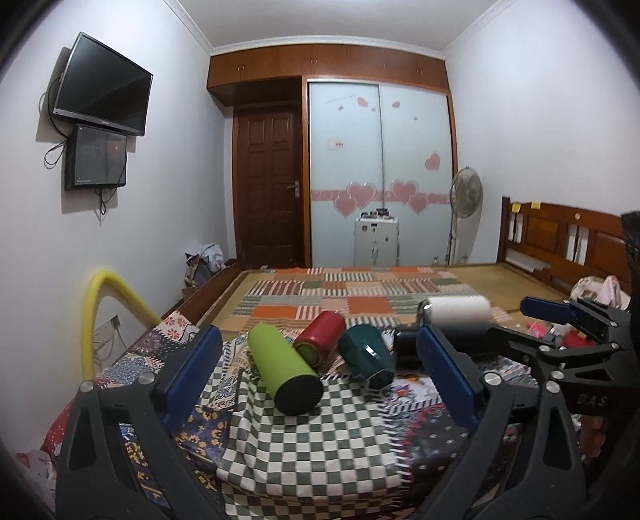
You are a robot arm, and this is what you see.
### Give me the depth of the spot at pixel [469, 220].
1.96m.

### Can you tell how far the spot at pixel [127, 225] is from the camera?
1.08m.

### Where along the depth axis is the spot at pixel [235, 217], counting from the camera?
2.84m.

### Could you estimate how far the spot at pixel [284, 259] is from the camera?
2.95m.

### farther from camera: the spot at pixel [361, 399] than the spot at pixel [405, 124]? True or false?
False.

